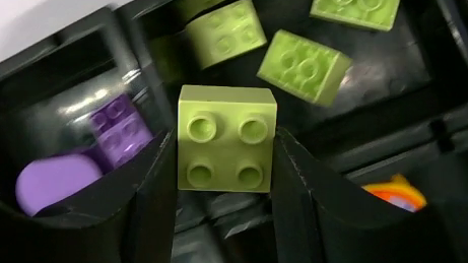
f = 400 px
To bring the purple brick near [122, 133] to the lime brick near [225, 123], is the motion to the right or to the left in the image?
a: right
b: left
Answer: a: right
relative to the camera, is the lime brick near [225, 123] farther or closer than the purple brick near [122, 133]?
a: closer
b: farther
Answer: a: closer
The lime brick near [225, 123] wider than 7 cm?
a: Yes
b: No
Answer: b: No
